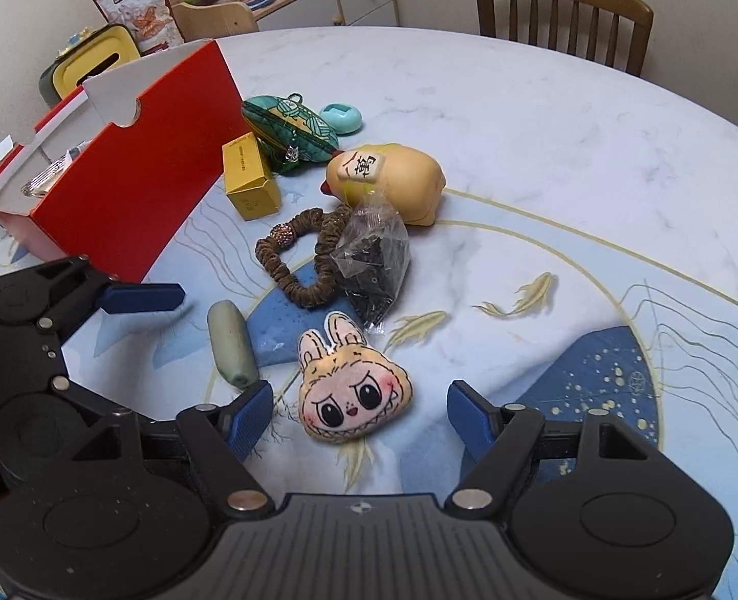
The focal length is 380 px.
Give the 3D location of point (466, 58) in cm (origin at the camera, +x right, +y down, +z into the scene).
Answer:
(11.2, -27.3, 36.2)

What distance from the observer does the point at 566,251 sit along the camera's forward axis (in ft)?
0.698

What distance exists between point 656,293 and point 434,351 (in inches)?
5.72

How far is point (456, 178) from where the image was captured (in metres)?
0.259

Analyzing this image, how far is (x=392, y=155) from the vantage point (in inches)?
8.20

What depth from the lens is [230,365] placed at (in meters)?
0.188

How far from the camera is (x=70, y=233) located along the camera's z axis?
191mm

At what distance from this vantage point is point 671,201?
21.8 cm

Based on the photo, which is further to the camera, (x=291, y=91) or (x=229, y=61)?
(x=229, y=61)

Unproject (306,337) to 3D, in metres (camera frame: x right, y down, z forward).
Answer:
(-0.029, 0.017, 0.175)

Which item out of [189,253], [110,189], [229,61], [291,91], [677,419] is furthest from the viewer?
[229,61]

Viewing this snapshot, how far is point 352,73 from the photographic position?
376mm

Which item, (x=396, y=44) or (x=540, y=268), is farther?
(x=396, y=44)

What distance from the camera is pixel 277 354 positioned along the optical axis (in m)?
0.208

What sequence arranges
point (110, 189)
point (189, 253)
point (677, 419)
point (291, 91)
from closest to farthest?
point (677, 419) → point (110, 189) → point (189, 253) → point (291, 91)

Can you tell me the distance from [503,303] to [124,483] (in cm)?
19.3

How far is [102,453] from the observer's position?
0.068m

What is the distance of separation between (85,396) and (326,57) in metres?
0.463

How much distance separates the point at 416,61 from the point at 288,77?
0.155 m

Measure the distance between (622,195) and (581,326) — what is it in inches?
4.76

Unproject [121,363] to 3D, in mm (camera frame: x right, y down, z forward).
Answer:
(-171, 45, 223)

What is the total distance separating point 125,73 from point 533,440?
1.590 feet

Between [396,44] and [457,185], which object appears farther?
[396,44]
